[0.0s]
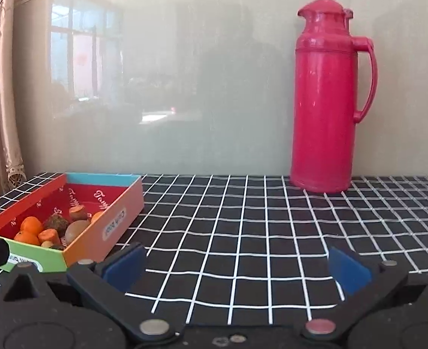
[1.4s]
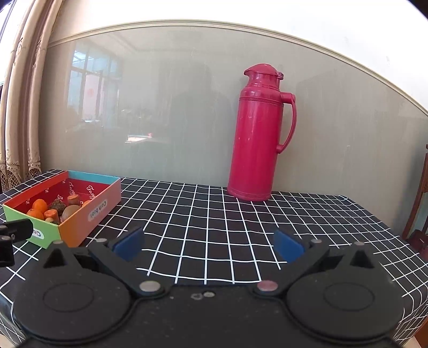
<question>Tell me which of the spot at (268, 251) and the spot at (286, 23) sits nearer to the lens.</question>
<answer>the spot at (268, 251)</answer>
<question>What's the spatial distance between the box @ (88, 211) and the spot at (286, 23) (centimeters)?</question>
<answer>roughly 80.7 cm</answer>
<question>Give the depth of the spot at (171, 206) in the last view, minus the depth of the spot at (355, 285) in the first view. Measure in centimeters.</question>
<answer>36.5 cm</answer>
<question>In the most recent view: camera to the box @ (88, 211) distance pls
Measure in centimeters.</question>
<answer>roughly 29.0 cm</answer>
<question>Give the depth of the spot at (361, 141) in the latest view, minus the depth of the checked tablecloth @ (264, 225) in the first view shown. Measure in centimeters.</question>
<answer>19.3 cm</answer>
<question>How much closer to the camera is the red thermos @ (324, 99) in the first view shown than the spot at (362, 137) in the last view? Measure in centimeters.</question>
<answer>12.6 cm</answer>
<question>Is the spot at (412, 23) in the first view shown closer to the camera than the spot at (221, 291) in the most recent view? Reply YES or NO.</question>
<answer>NO</answer>
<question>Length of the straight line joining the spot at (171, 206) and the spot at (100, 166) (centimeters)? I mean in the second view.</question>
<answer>roughly 37.1 cm</answer>
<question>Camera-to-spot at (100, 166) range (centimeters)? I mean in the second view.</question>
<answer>roughly 63.7 cm</answer>
